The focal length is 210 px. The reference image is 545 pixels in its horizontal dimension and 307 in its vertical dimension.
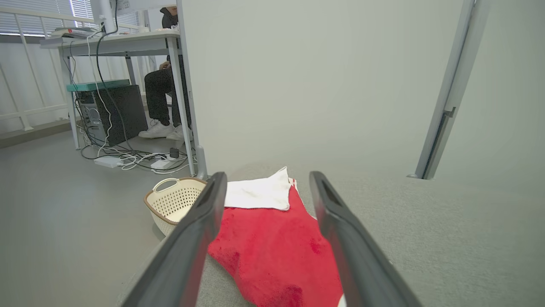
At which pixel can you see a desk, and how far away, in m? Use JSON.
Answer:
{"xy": [153, 35], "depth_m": 0.963}

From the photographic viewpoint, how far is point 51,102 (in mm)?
2123

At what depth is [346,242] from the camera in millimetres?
68

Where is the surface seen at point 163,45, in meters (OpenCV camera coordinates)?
(-0.547, -0.594, 1.033)

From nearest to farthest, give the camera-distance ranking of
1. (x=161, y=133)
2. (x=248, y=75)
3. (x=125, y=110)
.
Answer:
(x=248, y=75) < (x=125, y=110) < (x=161, y=133)

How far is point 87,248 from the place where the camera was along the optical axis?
31.31 inches

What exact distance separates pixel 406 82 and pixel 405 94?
0.036 metres

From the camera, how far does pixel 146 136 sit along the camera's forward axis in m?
2.001

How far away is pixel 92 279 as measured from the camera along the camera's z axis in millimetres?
670

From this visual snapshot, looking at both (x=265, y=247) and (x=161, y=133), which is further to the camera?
(x=161, y=133)

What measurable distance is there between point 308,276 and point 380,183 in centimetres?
33.3

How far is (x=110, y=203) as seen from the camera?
1.067m

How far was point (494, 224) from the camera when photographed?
1.073 ft

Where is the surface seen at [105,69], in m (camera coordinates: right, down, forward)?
(-1.761, -0.998, 2.139)

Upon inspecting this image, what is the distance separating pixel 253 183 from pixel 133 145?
1.906 meters

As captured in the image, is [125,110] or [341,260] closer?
[341,260]

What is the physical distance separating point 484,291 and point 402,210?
15.5 centimetres

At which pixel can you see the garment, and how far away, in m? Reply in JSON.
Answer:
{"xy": [272, 252], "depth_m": 0.237}

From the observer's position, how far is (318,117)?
32.67 inches
